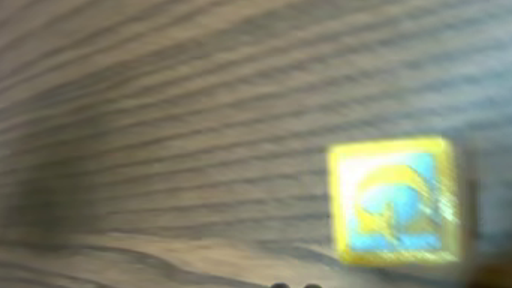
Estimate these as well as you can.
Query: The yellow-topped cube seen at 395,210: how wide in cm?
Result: 3.0 cm.
